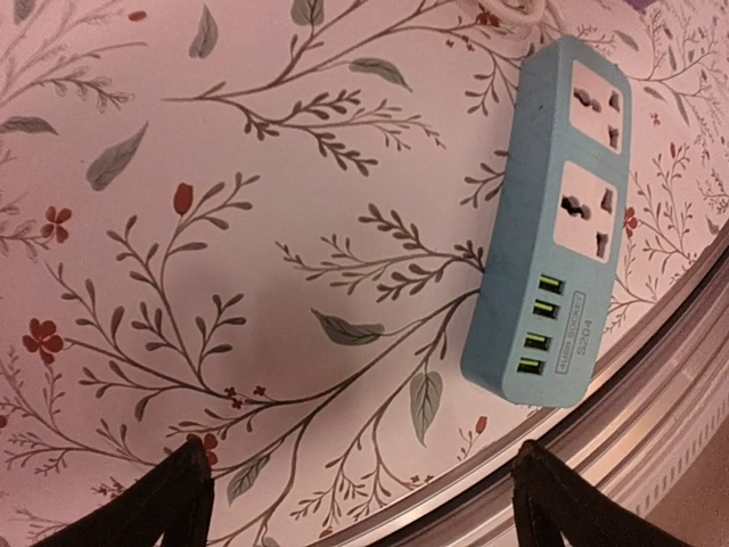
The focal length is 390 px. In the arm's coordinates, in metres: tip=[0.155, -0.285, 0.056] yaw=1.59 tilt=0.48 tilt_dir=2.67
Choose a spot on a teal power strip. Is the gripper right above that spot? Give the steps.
Teal power strip: pixel (532, 344)
Where the gripper would land: (329, 400)
Gap right in the image ~ 0.071 m
Gap up in the image ~ 0.024 m
Image right, in the arm's axes = (cos(yaw), sin(yaw)) = (cos(1.59), sin(1.59)) = (-0.019, 1.000)
Image up, in the arm's axes = (-sin(yaw), cos(yaw)) = (-1.000, -0.019)
Move = gap right * image right + gap up * image up = 0.071 * (-0.019, 1.000) + 0.024 * (-1.000, -0.019) = (-0.025, 0.071) m
Goal = tip + move = (0.155, -0.285) + (-0.025, 0.071) = (0.130, -0.214) m
Distance to move = sqrt((-0.025)**2 + 0.071**2) = 0.075 m
Lined up (within 0.02 m)? 0.075 >= 0.02, so no
